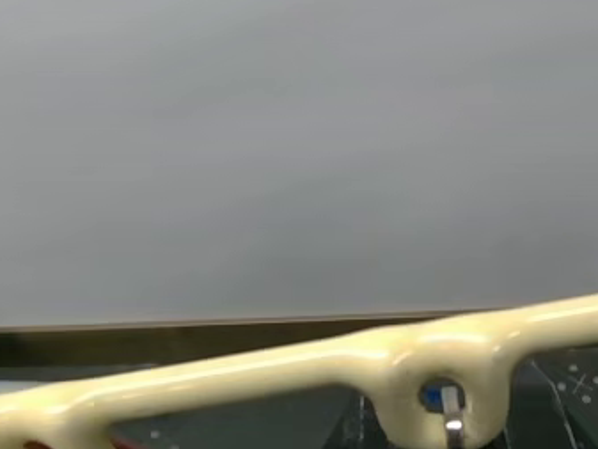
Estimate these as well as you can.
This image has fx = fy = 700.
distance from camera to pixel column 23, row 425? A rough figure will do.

7 cm.

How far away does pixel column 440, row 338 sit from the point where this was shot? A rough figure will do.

7 cm.

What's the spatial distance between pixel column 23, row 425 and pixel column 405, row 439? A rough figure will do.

4 cm.

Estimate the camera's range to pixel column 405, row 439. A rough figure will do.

7 cm.

